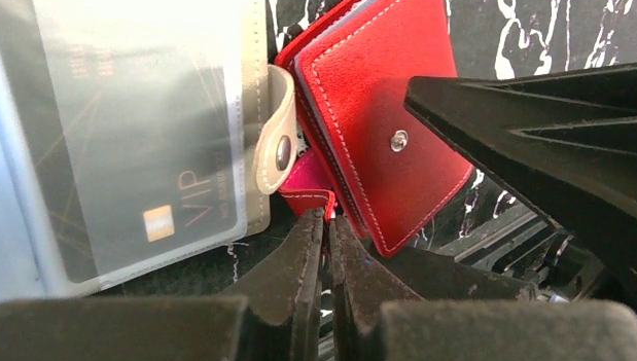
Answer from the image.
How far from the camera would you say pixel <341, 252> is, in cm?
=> approximately 10.6 centimeters
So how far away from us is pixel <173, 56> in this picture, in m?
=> approximately 0.129 meters
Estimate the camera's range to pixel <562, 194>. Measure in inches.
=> approximately 4.1 inches
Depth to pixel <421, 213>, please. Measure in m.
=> approximately 0.190 meters
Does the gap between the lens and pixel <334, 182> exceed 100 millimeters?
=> yes
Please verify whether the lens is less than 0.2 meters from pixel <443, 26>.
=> yes
